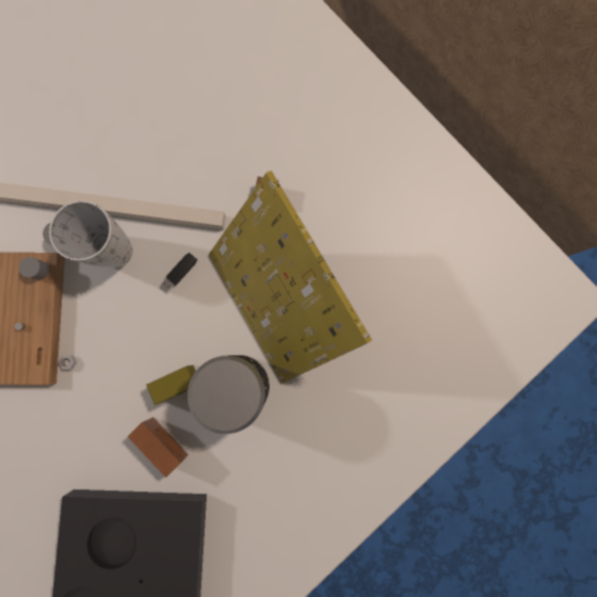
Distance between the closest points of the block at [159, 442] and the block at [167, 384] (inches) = 0.8
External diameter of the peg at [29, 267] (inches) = 0.9
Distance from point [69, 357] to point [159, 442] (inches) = 5.9
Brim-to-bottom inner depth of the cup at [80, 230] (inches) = 3.7
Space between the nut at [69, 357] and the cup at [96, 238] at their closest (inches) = 4.4
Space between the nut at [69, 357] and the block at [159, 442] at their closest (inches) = 4.2
